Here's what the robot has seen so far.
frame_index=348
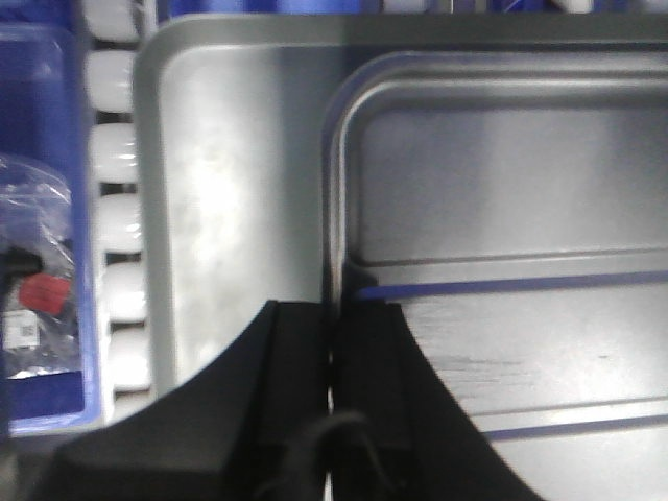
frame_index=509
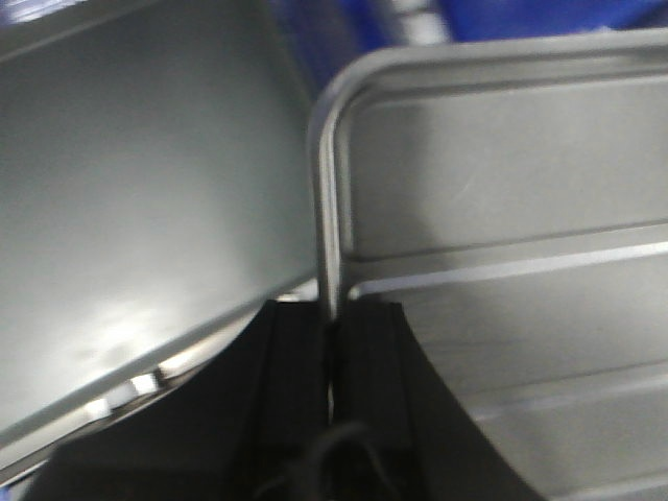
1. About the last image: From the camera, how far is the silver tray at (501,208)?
about 13.2 centimetres
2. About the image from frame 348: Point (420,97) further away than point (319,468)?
yes
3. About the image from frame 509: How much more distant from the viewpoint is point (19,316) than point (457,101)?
about 18.9 centimetres
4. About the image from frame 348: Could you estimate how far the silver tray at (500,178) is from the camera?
about 13.7 centimetres
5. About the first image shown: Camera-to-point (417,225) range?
about 13.5 centimetres
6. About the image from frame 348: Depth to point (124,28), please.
about 25.5 centimetres
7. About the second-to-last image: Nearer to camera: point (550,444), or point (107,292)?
point (550,444)
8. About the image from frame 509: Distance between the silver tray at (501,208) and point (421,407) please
about 7.1 centimetres
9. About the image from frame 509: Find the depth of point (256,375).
about 8.2 centimetres
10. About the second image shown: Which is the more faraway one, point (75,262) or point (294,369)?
point (75,262)
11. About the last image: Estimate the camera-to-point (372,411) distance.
about 7.5 centimetres
